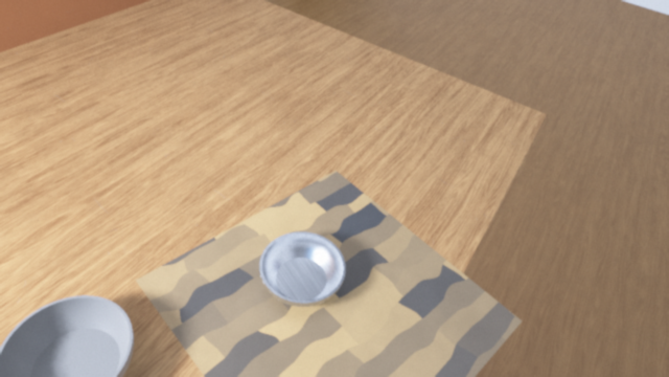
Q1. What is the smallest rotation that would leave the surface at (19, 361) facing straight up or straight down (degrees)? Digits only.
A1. 58

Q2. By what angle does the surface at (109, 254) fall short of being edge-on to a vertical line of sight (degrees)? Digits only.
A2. 90

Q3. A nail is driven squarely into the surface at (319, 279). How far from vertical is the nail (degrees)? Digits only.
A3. 0

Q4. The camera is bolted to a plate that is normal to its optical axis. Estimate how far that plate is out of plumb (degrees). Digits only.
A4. 44

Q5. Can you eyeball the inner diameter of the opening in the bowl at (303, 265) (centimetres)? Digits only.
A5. 10.1

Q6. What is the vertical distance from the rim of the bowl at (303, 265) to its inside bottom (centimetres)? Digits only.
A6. 2.9

